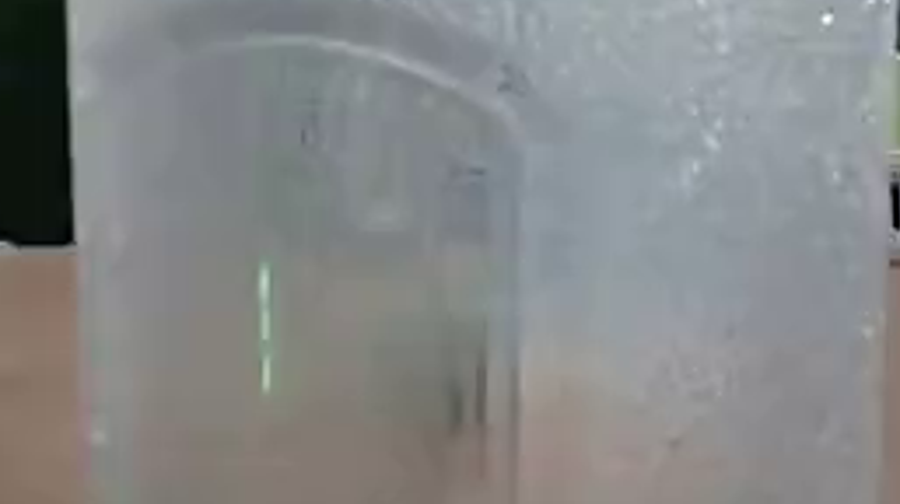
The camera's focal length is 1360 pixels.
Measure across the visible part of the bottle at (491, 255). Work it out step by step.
Physical size ≈ 7.3 cm
Edge pixels: (82, 255), (884, 255)
Apparent size = 884 - 82 = 802 px
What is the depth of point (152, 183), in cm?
11.6
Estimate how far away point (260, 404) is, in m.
0.117
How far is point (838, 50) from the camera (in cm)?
12.1
